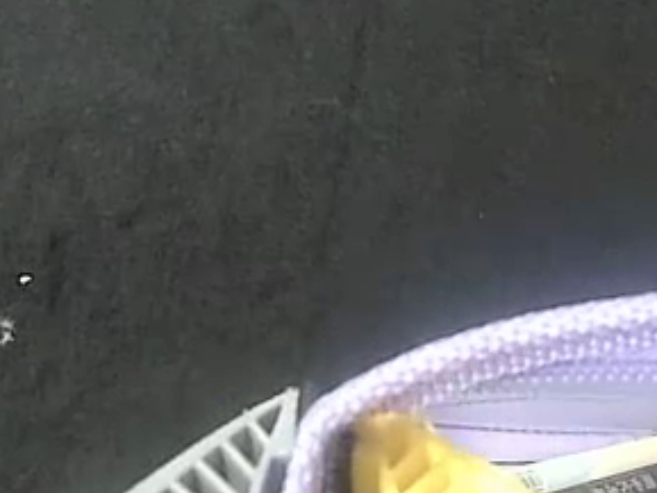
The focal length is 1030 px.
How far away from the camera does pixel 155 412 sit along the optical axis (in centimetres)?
29.3

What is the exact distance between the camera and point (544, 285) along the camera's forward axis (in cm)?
29.2

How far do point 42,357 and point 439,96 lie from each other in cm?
13.9

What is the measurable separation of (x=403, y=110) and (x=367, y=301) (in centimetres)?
6.1

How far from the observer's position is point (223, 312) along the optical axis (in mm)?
301

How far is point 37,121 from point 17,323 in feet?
0.210

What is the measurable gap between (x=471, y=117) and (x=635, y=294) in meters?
0.072

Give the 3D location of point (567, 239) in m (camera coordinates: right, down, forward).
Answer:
(0.069, -0.002, 0.295)

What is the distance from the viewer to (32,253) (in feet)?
1.030

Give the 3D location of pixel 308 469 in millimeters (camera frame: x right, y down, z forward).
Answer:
(-2, 25, 117)

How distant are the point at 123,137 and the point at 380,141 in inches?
3.08

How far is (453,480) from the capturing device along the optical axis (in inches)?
4.46

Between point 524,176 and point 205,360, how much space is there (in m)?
0.107

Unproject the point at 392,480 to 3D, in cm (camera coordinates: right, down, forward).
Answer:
(0.7, 2.6, 11.6)

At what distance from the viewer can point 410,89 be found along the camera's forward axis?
31.6 cm

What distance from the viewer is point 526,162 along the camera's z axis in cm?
30.4

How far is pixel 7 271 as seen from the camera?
313mm

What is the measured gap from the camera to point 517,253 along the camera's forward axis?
296 millimetres
